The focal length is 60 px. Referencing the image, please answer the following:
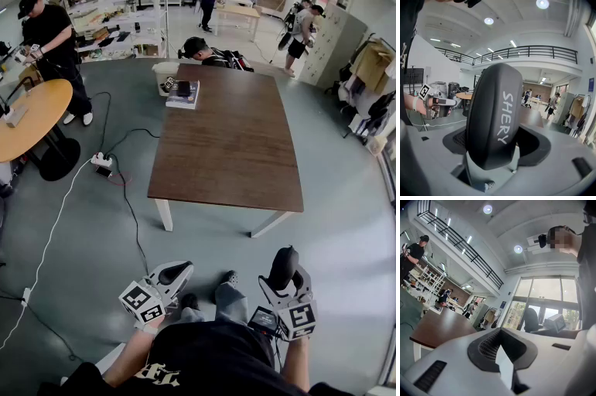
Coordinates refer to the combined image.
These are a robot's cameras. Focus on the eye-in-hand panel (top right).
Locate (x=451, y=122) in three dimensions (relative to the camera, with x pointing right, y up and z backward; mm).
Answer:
(-1386, -763, -1387)

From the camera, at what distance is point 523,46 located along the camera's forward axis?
8.066 feet

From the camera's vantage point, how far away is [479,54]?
630.0cm

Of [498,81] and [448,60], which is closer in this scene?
[498,81]

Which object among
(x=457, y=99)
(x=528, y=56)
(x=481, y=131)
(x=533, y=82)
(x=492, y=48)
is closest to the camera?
(x=481, y=131)

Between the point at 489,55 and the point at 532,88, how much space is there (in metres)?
6.149

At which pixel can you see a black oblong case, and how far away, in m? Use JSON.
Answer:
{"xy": [494, 115], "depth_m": 0.090}

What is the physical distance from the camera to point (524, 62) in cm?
248.6

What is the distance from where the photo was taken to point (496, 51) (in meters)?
3.528

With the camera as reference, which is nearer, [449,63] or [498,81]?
[498,81]

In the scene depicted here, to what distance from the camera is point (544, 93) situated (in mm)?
5907

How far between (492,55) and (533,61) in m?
3.116

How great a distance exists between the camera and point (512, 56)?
3.182 meters

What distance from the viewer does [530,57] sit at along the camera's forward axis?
226.4 centimetres

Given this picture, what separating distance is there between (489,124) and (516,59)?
11.184ft

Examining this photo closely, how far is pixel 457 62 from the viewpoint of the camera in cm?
396.5

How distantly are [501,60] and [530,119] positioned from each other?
3.489 meters

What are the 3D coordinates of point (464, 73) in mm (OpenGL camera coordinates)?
(-4073, 2997, -6031)
